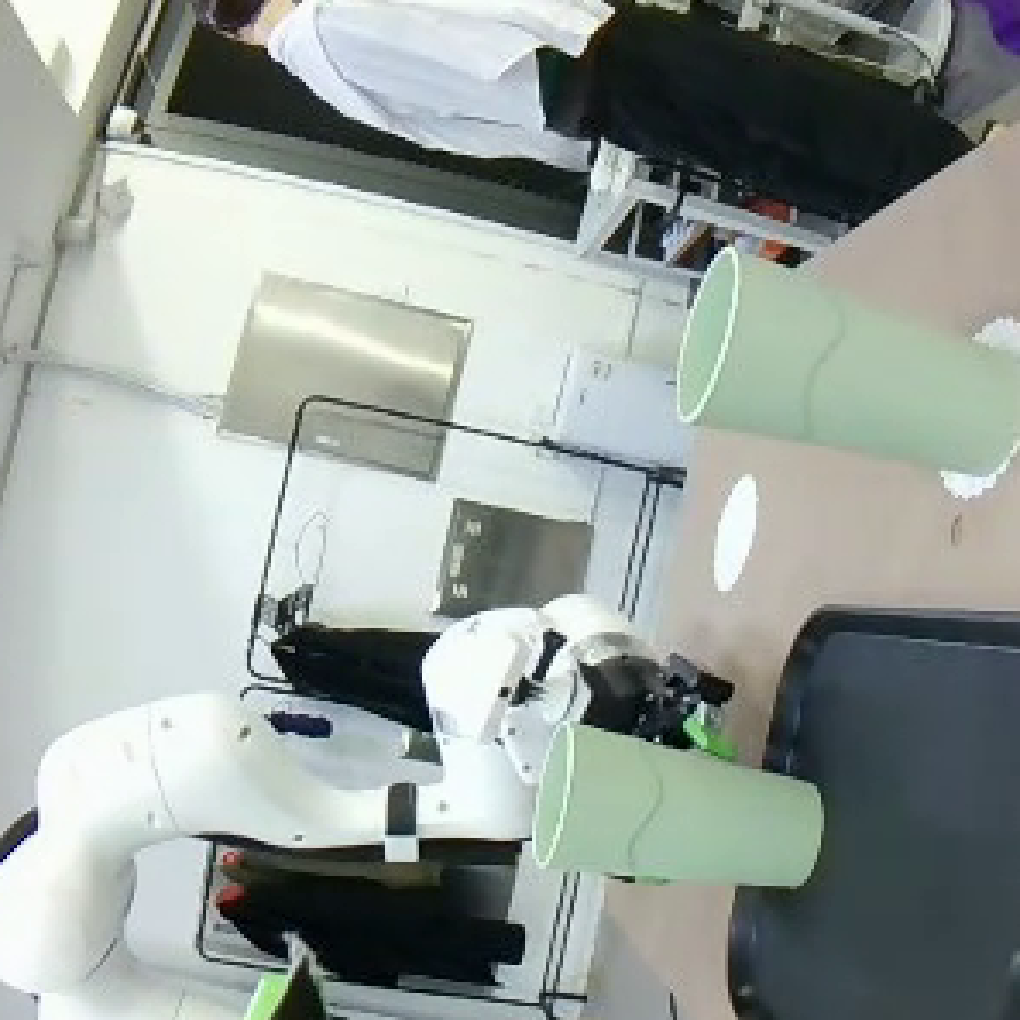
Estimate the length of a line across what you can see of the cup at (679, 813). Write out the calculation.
Actual size ≈ 7.5 cm
Edges: (672, 878), (688, 749)
Size in pixels = √((688 − 672)² + (878 − 749)²) = 130 px
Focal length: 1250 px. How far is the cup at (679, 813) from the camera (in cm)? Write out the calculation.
Distance = focal length × actual size ÷ size in pixels = 1250 × 7.5 ÷ 130 = 72.1 cm
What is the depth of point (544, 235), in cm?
434.5
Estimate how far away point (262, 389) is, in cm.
417.1
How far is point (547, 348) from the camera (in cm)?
431.9
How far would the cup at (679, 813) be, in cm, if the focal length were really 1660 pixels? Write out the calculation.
Distance = focal length × actual size ÷ size in pixels = 1660 × 7.5 ÷ 130 = 95.8 cm
